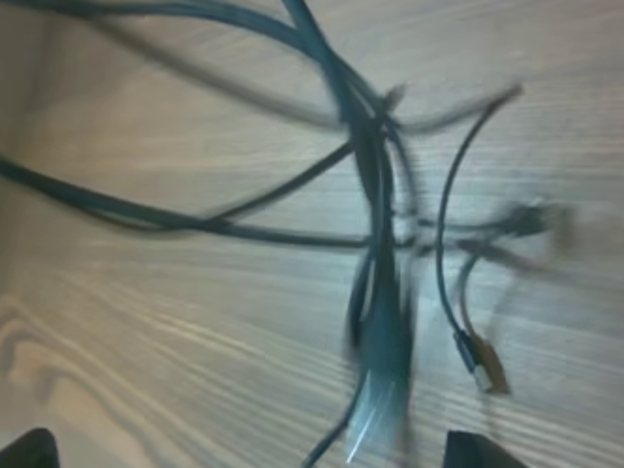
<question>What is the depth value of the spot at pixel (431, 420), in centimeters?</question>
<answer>34.9 centimeters</answer>
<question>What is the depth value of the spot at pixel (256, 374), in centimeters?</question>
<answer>44.7 centimeters</answer>
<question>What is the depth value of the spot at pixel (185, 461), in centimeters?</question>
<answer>47.8 centimeters</answer>
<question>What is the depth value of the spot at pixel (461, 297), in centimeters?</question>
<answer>35.4 centimeters</answer>
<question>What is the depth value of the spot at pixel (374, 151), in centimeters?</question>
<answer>42.4 centimeters</answer>
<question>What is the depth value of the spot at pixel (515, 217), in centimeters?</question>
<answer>34.5 centimeters</answer>
